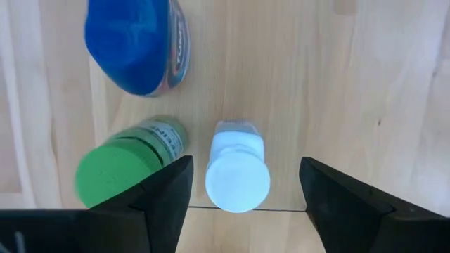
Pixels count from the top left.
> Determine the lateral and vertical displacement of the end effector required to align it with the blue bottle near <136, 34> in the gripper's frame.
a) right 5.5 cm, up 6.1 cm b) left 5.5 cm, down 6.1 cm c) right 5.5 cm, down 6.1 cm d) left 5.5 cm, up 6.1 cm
d) left 5.5 cm, up 6.1 cm
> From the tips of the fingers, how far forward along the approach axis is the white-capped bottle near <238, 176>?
2.2 cm
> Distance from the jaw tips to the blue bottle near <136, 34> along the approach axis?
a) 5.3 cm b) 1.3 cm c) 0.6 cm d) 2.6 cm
d) 2.6 cm
